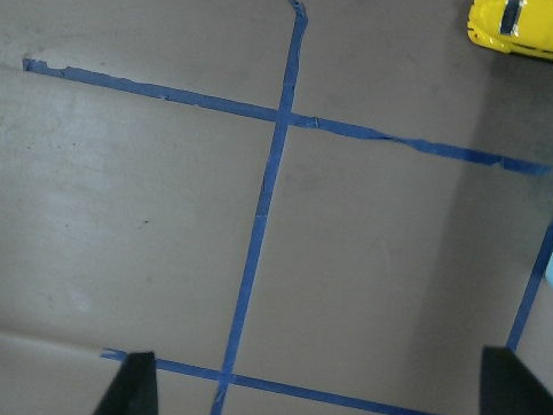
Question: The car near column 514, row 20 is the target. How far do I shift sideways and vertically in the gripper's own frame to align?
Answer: 15.5 centimeters right, 14.3 centimeters up

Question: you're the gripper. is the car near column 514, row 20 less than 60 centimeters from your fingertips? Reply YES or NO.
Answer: YES

